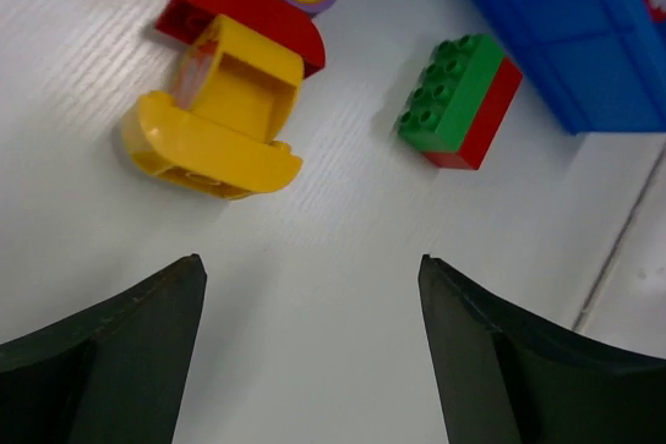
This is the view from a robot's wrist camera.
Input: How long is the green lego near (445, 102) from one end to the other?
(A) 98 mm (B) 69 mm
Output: (B) 69 mm
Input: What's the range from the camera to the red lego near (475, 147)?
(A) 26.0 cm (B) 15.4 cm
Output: (A) 26.0 cm
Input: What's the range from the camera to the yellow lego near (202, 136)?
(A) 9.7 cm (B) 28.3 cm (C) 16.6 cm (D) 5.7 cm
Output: (C) 16.6 cm
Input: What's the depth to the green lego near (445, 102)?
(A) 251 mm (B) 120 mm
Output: (A) 251 mm
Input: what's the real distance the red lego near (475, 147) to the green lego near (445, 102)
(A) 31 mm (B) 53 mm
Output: (A) 31 mm
